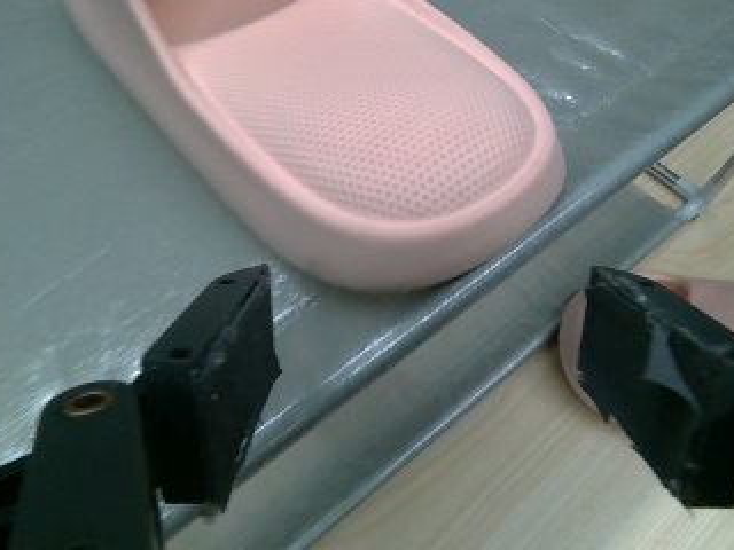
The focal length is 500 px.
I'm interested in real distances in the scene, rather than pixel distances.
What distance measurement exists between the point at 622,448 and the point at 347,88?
26.0cm

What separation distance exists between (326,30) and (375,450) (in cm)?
22.3

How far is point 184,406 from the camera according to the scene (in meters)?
0.068

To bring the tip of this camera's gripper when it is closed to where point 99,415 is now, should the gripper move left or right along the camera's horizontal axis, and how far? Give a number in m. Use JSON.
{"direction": "left", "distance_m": 0.048}

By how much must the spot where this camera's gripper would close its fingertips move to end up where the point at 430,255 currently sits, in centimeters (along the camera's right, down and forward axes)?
(0.3, -1.3, 1.9)

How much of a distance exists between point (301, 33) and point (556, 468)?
26.6 centimetres

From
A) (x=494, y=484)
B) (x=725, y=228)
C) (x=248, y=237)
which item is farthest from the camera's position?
(x=725, y=228)

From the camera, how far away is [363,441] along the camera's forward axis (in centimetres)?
29.7

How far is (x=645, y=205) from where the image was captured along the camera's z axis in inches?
14.70

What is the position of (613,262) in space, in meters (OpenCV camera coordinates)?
(0.177, -0.009, 0.350)

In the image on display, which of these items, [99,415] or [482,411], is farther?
[482,411]

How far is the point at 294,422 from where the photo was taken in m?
0.119

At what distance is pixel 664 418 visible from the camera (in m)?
0.076

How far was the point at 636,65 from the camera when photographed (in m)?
0.180

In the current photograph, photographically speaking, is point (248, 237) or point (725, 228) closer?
point (248, 237)

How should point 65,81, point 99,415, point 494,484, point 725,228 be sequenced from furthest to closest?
1. point 725,228
2. point 494,484
3. point 65,81
4. point 99,415

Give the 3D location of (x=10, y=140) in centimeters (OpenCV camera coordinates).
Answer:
(-12.3, -4.6, 17.6)

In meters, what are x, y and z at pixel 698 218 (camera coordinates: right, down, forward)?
(0.253, -0.043, 0.368)

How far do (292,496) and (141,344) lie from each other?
0.184m

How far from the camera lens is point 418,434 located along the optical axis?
0.297 m

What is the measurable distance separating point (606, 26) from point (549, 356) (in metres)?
0.200

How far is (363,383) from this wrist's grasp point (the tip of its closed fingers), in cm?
2.9

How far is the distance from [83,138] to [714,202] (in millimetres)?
420

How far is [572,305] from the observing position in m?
0.323

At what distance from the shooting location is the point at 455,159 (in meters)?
0.148

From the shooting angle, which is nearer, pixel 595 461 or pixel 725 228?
pixel 595 461

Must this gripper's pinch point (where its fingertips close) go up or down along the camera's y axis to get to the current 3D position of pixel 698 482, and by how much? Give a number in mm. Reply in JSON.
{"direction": "down", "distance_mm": 23}
